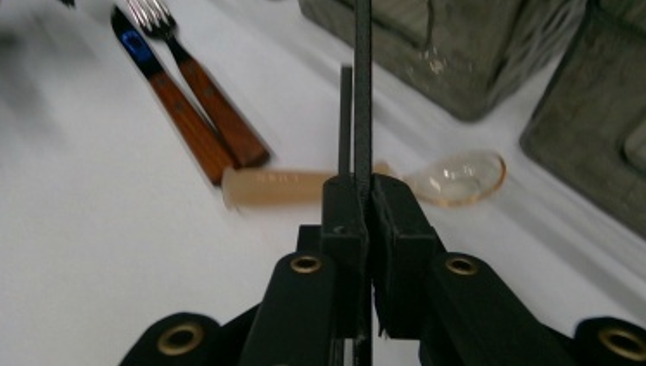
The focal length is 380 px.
Operator: How far does the spot at pixel (532,30) lie from the point of view of this shot? Tell me briefly.
Robot: It's roughly 6.4 inches from the lens.
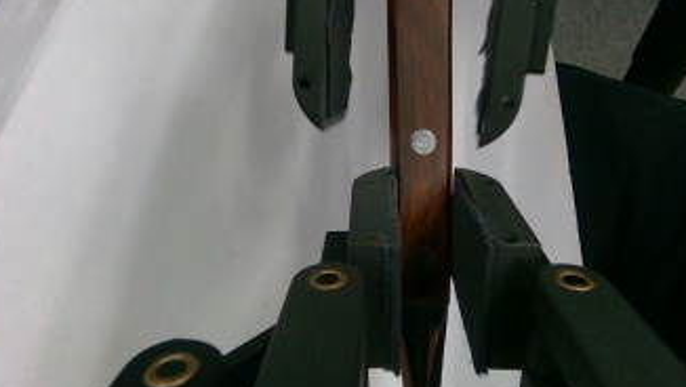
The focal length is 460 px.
Operator: How far does the fork near (419,137) lie from the point of view of this shot? Tell me briefly.
Robot: It's roughly 3.5 inches from the lens.
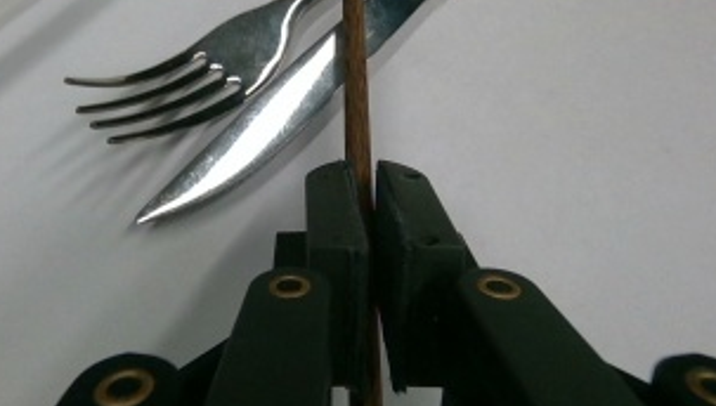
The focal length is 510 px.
Operator: How far does the fork near (194,76) lie from the point of view of this shot? Tell me briefly.
Robot: It's roughly 5.1 inches from the lens.
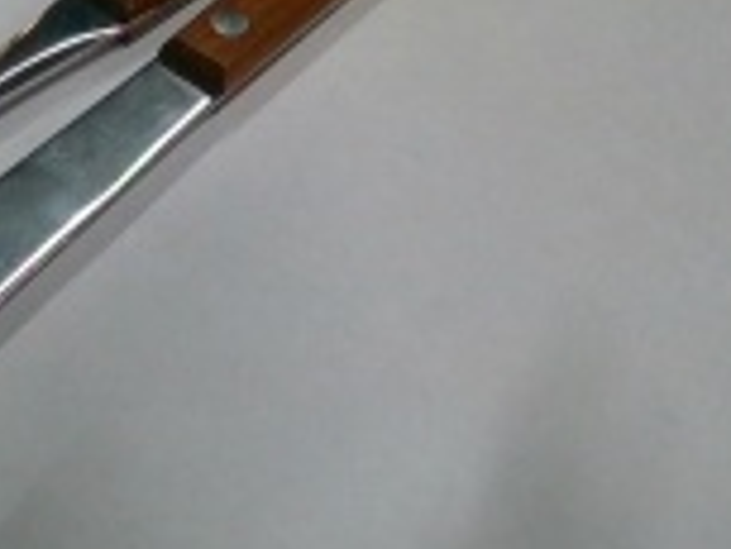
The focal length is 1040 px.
Operator: How far does the spot at pixel (169,546) lie from the point of view of this shot? Tell me briefly.
Robot: It's roughly 4.7 inches from the lens.
